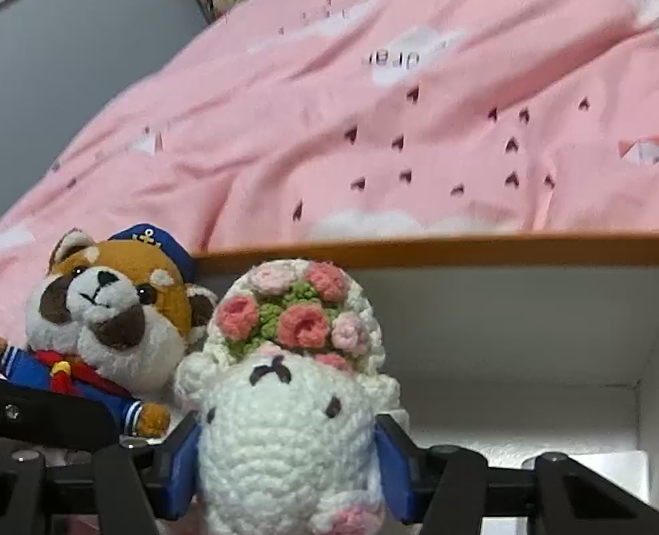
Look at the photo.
depth of pixel (x=79, y=83)
Measure in mm. Tell me briefly.
=> In this image, the depth of pixel (x=79, y=83) is roughly 1504 mm.
how far pixel (x=518, y=275) from pixel (x=114, y=297)
Measure in mm. Tell me briefly.
=> The estimated distance from pixel (x=114, y=297) to pixel (x=518, y=275) is 151 mm.
Can you estimate how far pixel (x=503, y=502) is from pixel (x=79, y=83)? Measure in mm. Tell me briefly.
=> The real-world distance between pixel (x=79, y=83) and pixel (x=503, y=502) is approximately 1813 mm.
Next, the distance between pixel (x=275, y=124) and pixel (x=521, y=242). Measure in mm. Tell me briefly.
=> Measured point to point, pixel (x=275, y=124) and pixel (x=521, y=242) are 317 mm apart.
Estimate depth: pixel (x=275, y=124). Measure in mm. Tell me briefly.
=> The z-distance from the camera to pixel (x=275, y=124) is 443 mm.
